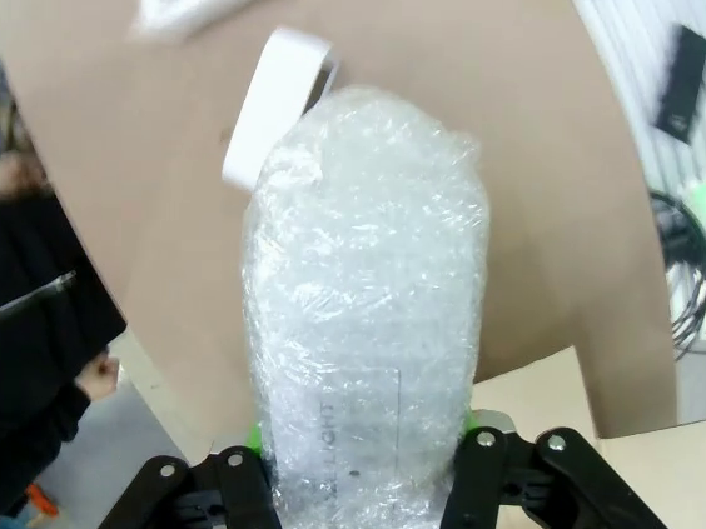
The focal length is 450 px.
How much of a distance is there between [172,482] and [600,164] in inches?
16.49

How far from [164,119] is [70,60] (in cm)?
15.5

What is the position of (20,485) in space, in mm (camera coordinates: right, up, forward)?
(-469, -316, 462)

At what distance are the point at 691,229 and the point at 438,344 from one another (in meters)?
0.579

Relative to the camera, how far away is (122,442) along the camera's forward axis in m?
1.886

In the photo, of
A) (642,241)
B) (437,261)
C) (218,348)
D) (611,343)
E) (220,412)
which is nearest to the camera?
(437,261)

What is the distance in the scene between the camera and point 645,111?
1.544 ft

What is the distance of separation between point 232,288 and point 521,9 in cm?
39.9

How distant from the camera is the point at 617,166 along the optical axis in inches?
14.65

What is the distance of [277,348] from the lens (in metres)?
0.094

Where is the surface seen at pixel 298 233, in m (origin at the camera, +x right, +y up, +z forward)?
(-0.011, 0.006, 0.088)

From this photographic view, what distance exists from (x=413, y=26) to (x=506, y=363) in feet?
1.135

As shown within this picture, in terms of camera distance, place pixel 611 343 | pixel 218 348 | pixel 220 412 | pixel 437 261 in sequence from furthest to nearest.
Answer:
pixel 220 412, pixel 218 348, pixel 611 343, pixel 437 261

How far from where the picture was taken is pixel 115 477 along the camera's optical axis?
6.551 ft

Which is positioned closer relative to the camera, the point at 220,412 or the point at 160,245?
the point at 160,245

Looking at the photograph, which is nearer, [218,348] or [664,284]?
[664,284]

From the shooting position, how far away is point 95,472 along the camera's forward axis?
2.020m

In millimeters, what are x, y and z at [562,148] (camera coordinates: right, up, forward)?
(192, 106, 376)

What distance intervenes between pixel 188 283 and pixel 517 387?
0.354m

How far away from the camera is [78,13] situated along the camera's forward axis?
38.9 cm

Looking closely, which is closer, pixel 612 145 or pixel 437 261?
pixel 437 261

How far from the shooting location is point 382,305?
0.296ft

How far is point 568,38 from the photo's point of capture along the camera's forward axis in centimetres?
34.0
